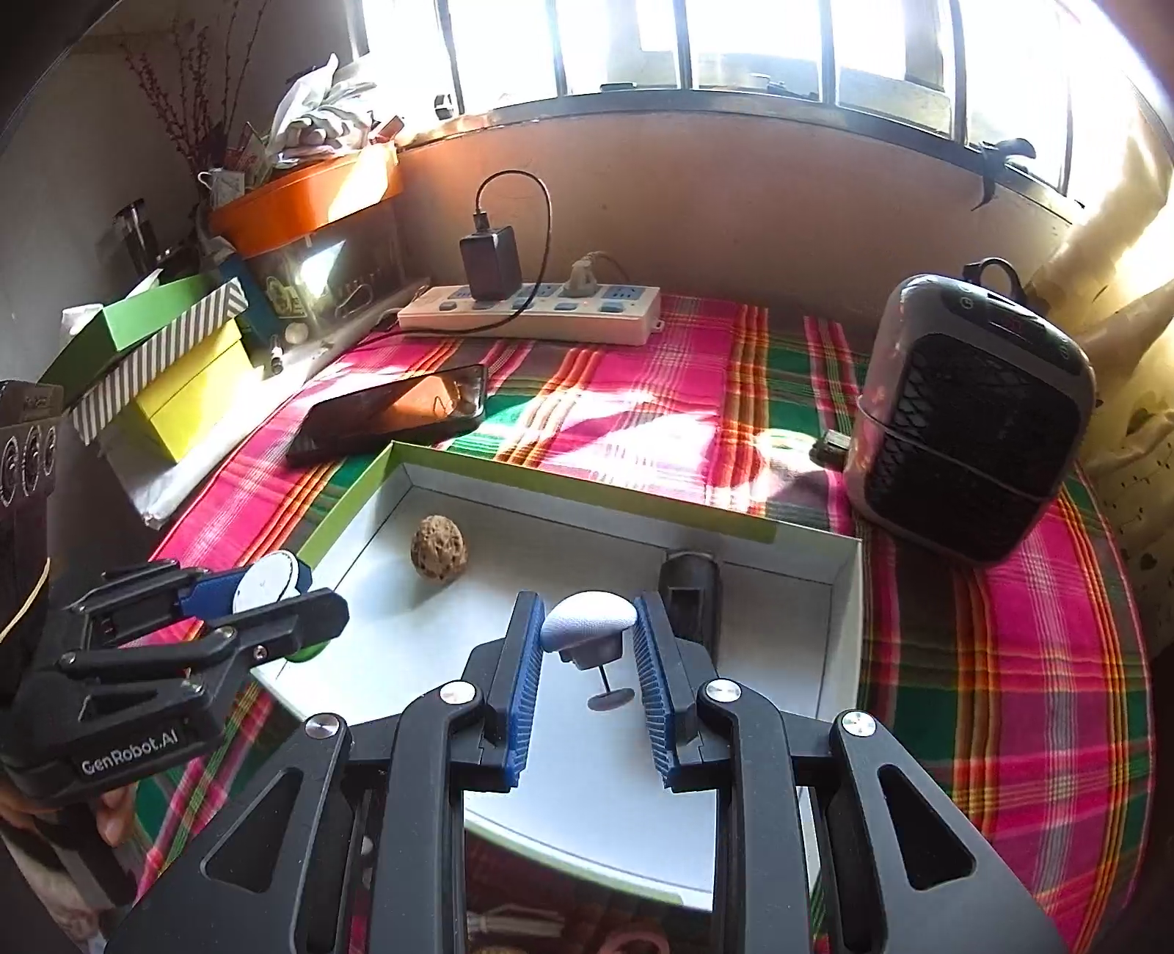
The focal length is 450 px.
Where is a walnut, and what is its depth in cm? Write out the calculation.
Location: (438, 544)
Edge pixels: (422, 519), (451, 576)
Span in pixels = √((451 - 422)² + (576 - 519)²) = 64 px
Real span ≈ 2.9 cm
Depth = focal length · real span / span in pixels = 450 · 2.9 / 64 = 20.4 cm
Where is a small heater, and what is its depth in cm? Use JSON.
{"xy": [960, 385], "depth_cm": 13.2}
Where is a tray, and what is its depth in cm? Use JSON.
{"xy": [588, 809], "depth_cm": 13.5}
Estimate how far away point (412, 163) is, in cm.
44.3
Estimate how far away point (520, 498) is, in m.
0.223
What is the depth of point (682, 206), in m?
0.386
